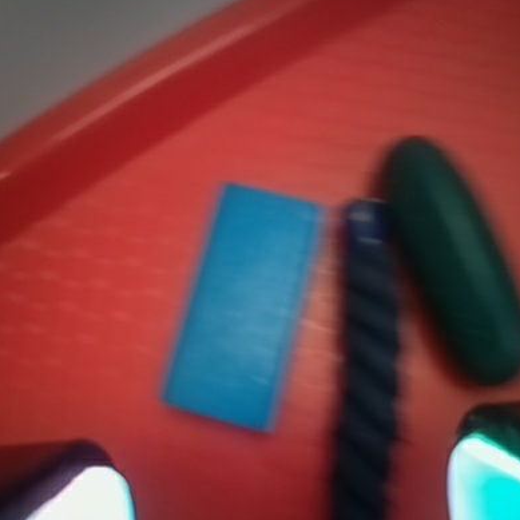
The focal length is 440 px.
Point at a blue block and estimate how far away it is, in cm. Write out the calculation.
Position in the image: (245, 305)
Edges: (214, 418), (275, 193)
Size in the image = √((275 - 214)² + (418 - 193)²) = 233 px
Actual size ≈ 6.1 cm
Depth = focal length × actual size / size in the image = 440 × 6.1 / 233 = 11.5 cm
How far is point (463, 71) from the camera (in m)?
0.14
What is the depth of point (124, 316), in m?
0.12
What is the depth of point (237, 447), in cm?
12.0
